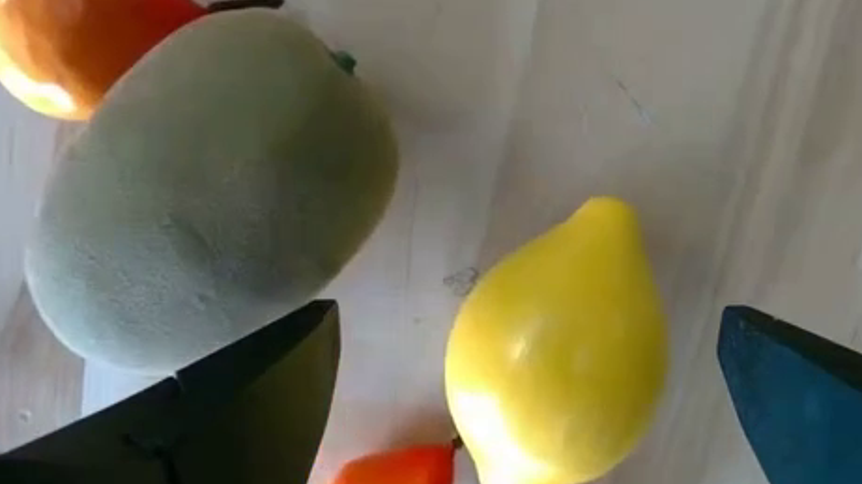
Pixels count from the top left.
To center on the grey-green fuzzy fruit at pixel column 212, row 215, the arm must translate left.
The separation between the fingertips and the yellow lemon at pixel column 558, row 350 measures 0.005m.
